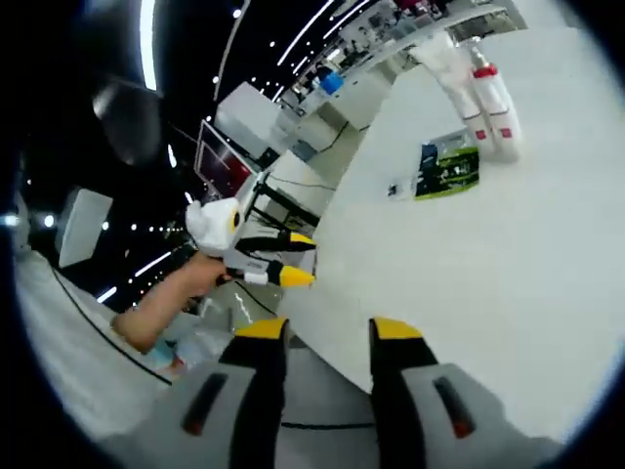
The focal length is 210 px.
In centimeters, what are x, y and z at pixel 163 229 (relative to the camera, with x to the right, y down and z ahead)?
(-440.5, 1.1, 424.8)

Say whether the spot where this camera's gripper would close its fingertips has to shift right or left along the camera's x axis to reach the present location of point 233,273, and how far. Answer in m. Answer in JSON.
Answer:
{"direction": "left", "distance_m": 0.144}

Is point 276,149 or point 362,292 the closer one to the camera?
point 362,292

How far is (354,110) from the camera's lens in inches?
105.24

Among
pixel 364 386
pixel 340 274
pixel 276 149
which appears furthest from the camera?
pixel 276 149

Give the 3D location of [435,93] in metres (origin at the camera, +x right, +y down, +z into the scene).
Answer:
(0.312, -0.390, 0.433)

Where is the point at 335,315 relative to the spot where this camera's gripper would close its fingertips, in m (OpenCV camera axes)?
(0.003, 0.084, 0.183)

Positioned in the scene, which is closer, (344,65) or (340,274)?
(340,274)

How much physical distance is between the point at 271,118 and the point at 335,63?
2261 mm

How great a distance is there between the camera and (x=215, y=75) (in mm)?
2693

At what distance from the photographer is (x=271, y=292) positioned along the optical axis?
7.632 feet

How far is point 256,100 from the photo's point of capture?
4013mm

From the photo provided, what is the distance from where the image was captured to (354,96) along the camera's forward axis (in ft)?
7.97

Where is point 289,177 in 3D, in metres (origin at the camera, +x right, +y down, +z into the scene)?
(-0.367, -0.510, 1.969)

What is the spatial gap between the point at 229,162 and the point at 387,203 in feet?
1.53

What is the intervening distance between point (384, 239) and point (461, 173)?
0.540 ft

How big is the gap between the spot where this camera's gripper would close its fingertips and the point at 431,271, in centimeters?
15.3

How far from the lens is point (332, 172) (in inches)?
114.65

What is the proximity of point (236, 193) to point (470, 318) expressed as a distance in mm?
718

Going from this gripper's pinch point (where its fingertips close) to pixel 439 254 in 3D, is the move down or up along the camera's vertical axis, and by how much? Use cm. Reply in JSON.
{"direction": "up", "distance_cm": 2.3}

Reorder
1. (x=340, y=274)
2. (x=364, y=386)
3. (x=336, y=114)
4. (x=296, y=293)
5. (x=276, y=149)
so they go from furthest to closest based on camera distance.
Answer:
(x=276, y=149), (x=336, y=114), (x=296, y=293), (x=340, y=274), (x=364, y=386)

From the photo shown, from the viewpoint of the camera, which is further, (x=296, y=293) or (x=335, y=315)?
(x=296, y=293)

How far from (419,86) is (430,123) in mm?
313

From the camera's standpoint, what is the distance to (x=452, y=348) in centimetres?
15.2

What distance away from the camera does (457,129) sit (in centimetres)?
30.1

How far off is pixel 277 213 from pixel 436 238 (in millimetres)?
2113

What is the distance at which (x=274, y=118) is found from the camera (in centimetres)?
424.7
